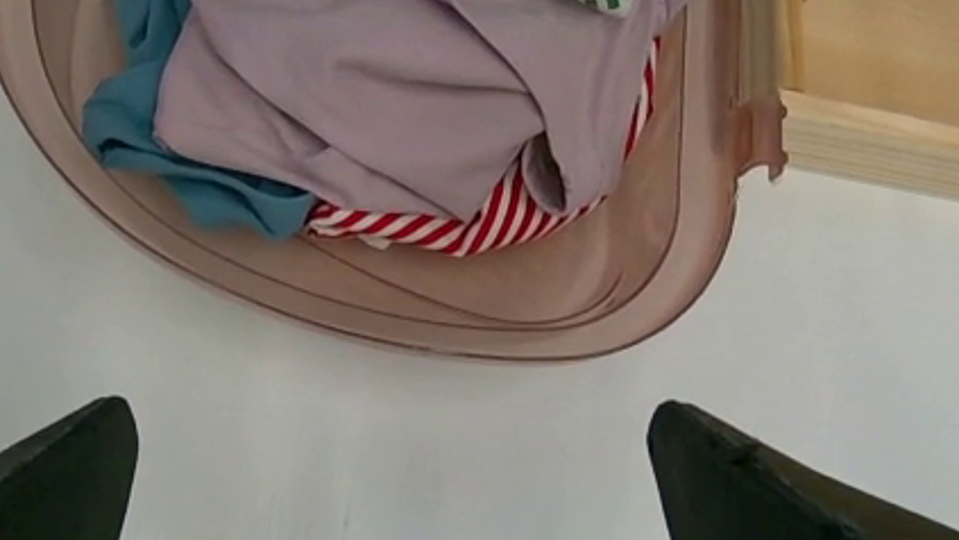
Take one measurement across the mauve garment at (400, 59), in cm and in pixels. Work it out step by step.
True size ≈ 23.3 cm
Endpoints: (165, 72), (650, 46)
Apparent size = √((650 - 165)² + (72 - 46)²) = 486 px
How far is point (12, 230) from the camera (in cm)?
43.6
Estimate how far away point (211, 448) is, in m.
0.42
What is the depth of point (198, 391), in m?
0.43
